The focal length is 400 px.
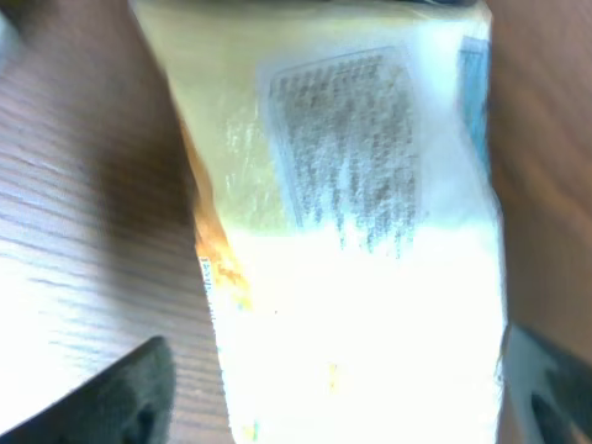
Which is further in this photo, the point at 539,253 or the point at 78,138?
the point at 539,253

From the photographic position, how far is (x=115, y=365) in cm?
7.9

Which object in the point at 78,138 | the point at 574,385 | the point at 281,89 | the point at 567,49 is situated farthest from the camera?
the point at 567,49

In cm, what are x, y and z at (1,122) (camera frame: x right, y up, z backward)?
(-8.0, 2.7, -11.6)

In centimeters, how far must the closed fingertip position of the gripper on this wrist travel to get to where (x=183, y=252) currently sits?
7.1

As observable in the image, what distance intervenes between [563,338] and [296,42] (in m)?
0.254

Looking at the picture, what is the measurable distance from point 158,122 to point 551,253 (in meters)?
0.221

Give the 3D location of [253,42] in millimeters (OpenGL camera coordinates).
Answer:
(-11, 46, -104)

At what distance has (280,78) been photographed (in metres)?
0.103

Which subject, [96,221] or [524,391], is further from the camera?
[96,221]

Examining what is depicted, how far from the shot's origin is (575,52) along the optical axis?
0.653ft

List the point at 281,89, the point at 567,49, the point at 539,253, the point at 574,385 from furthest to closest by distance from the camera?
1. the point at 539,253
2. the point at 567,49
3. the point at 281,89
4. the point at 574,385

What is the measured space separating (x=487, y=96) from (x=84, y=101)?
166mm

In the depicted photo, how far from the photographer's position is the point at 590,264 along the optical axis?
241 mm

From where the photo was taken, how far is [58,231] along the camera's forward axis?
0.127 metres

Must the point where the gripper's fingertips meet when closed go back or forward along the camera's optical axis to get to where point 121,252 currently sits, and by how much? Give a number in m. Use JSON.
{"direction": "forward", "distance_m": 0.040}

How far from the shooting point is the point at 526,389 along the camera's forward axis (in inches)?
3.13

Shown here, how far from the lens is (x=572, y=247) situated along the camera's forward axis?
0.230 metres

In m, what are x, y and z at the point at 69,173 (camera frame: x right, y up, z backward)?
(-0.067, 0.015, -0.125)

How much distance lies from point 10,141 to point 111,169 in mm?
26

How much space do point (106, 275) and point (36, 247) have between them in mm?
21

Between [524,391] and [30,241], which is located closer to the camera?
[524,391]

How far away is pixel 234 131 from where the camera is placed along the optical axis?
10.7 centimetres

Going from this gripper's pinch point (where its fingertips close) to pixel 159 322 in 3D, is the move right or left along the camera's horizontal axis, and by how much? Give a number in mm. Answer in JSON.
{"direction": "left", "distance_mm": 55}

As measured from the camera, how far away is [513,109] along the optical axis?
189 millimetres

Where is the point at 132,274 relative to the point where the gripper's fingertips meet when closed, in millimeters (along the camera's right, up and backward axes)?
(-62, 17, -43)

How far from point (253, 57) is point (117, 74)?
0.047m
